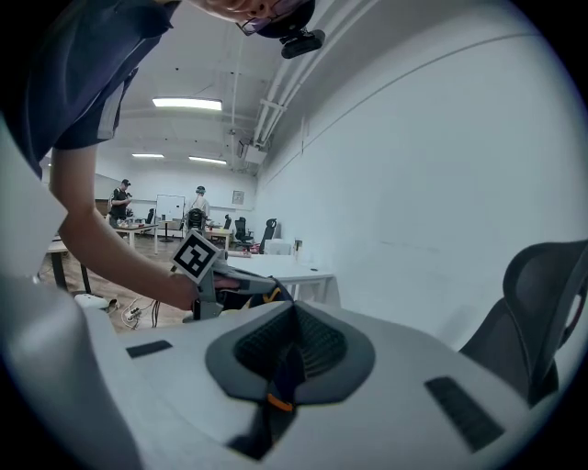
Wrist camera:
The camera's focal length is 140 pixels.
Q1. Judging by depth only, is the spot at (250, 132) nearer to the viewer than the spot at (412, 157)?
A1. No.

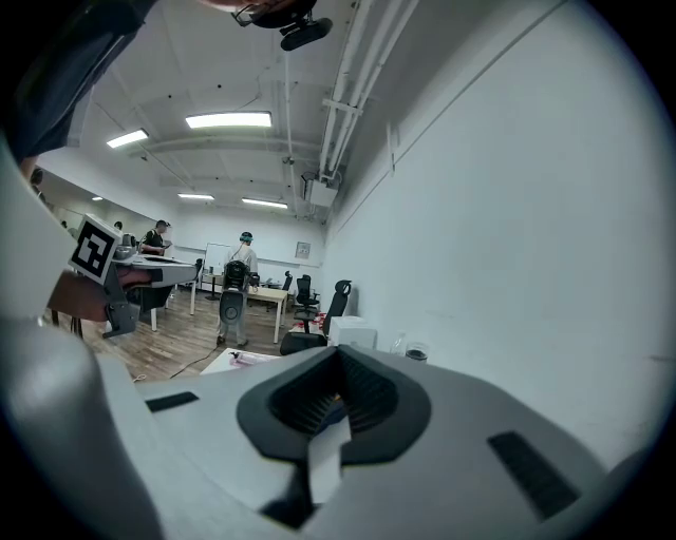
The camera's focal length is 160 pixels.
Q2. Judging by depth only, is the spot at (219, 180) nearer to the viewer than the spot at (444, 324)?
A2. No.

